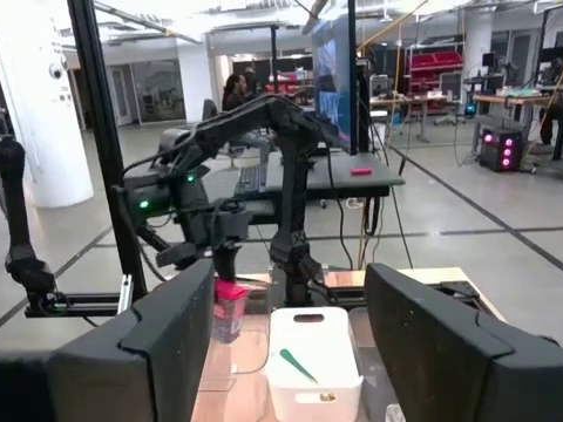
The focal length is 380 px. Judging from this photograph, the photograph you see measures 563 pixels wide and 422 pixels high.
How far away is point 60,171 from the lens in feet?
12.233

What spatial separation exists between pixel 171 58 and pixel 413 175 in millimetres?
3410

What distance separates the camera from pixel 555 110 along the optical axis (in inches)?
172.45

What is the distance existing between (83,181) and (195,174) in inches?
154.29

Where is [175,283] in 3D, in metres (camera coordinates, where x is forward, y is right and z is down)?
(0.087, -0.025, 0.017)

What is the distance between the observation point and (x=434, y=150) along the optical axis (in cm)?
559.5

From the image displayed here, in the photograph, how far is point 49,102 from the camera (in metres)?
3.515

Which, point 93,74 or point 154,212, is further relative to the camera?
point 93,74

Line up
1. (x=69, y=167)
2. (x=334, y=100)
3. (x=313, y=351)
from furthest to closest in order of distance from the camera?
1. (x=69, y=167)
2. (x=334, y=100)
3. (x=313, y=351)

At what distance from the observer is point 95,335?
6.2 centimetres

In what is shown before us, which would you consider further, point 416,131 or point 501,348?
point 416,131

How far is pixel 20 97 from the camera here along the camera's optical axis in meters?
3.378

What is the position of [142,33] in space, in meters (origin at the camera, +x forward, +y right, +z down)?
(4.771, -1.792, -2.286)

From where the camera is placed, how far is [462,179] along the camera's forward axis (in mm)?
4363

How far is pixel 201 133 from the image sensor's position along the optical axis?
1.900ft

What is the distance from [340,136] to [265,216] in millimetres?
353

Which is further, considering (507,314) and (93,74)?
(507,314)

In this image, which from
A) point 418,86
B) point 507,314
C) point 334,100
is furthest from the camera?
point 418,86

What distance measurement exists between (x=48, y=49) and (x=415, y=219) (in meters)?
3.690

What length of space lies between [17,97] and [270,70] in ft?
9.801

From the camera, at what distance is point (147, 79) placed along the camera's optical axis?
4944 millimetres

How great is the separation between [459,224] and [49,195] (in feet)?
12.848

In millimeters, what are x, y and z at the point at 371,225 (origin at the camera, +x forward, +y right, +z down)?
(1782, 408, 68)
